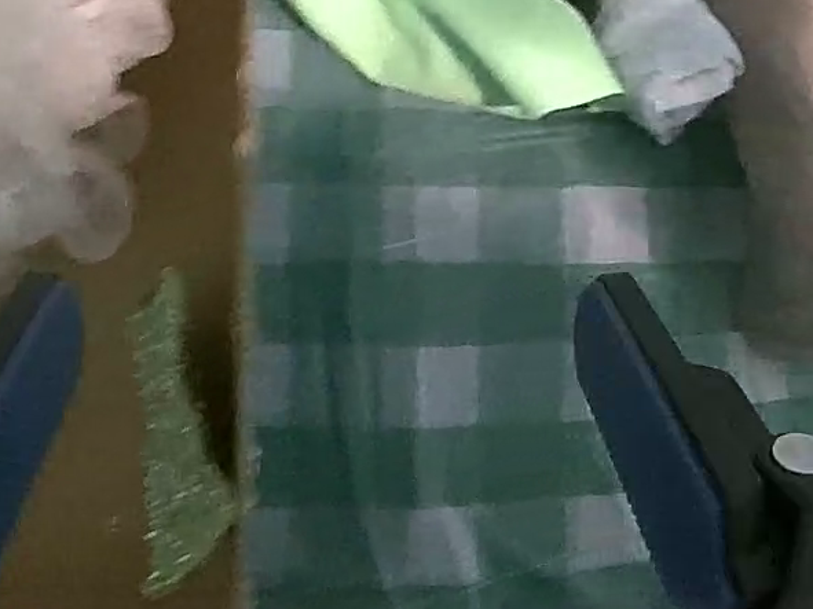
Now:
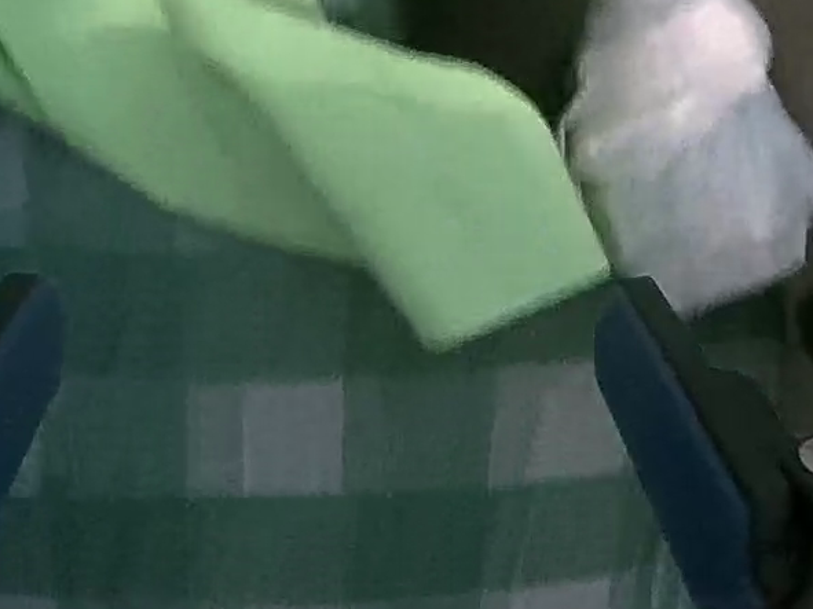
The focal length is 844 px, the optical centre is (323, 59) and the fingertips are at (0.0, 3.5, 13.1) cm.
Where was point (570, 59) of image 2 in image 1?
[595, 0]
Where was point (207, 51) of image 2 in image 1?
out of view
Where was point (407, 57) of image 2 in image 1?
out of view
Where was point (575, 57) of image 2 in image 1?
out of view
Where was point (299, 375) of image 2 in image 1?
[449, 181]
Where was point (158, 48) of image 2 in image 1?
out of view
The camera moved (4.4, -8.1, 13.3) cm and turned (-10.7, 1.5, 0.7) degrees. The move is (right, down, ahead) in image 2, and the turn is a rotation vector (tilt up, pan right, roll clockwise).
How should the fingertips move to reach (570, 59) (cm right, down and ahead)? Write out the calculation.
In image 1: (595, 0)
Lens distortion: small
Without the rotation = (595, 0) rotated by (10.7, -1.5, -0.7) degrees = (577, -165)
Disparity in y = -165 - 59 = -224 px
Pixels from centre = -165 - 59 = -224 px
Depth = (focal length * move down - pixels from centre * move ahead) / disparity = (844 * (-8.1) - (-224) * 13.3) / (-224) = (-6836.4 - (-2979.2)) / (-224) = -3857.2 / (-224) = 17.2 cm
Right of the camera: about 5.2 cm
Down from the camera: about 0.0 cm
From the fingertips = (right, down, depth) - fingertips = (5.2, 0.0, 17.2) - (0.0, 3.5, 13.1) = (5.2, -3.5, 4.1) cm
Is that point where the fingertips would close? no
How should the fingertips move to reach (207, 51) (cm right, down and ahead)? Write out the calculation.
In image 1: out of view, so can't triangulate
Depth: about 16.7 cm
Right of the camera = (x - centre x) * depth / focal length = (207 - 323) * 16.7 / 844 = -2.3 cm
Down from the camera = (y - centre y) * depth / focal length = (51 - 59) * 16.7 / 844 = -0.2 cm
From the fingertips = (right, down, depth) - fingertips = (-2.3, -0.2, 16.7) - (0.0, 3.5, 13.1) = (-2.3, -3.7, 3.6) cm
Is that point where the fingertips would close? no
